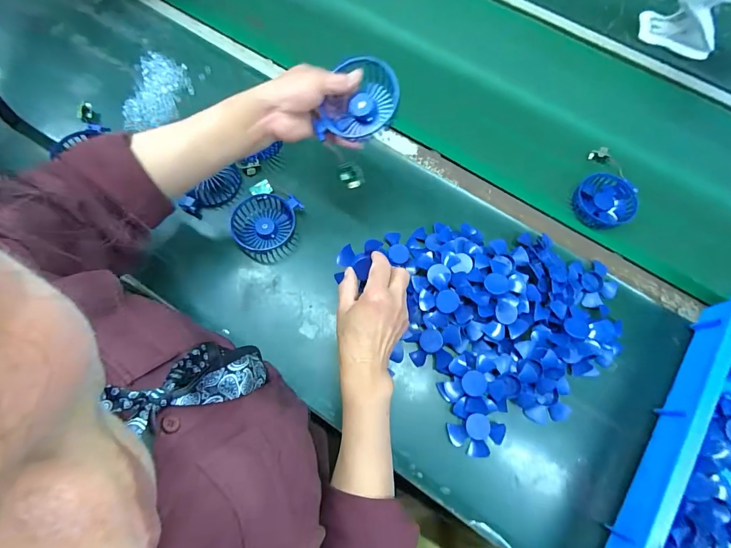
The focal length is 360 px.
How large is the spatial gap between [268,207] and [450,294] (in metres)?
0.29

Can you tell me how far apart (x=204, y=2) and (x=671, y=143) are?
2.981 ft

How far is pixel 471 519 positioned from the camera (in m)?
0.43

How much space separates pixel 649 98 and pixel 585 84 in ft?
0.38

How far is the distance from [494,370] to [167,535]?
38.8 cm

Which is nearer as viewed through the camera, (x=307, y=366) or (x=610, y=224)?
(x=307, y=366)

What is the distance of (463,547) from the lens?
2.781 feet

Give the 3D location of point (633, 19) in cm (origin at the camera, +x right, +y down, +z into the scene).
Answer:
(53.9, -51.3, 72.0)

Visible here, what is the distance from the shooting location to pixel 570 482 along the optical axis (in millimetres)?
450

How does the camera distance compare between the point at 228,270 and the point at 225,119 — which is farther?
the point at 228,270

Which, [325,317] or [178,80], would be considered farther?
[178,80]

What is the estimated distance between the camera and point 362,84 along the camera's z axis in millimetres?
416

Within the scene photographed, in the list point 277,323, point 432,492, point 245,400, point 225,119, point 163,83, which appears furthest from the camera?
point 163,83

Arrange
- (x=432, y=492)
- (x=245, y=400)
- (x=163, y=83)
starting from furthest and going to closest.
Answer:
(x=163, y=83), (x=432, y=492), (x=245, y=400)

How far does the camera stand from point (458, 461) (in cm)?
45.4

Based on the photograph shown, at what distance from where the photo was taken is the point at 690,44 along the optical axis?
2.238 ft

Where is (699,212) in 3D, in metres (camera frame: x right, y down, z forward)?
(0.558, -0.103, 0.598)

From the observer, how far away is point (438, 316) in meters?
0.49

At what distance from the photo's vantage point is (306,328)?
0.50 metres

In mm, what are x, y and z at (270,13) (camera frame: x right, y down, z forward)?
(-187, -513, 704)

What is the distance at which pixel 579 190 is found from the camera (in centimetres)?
57.1

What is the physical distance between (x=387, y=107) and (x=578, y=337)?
37.5 centimetres

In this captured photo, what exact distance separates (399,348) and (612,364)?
29.8cm
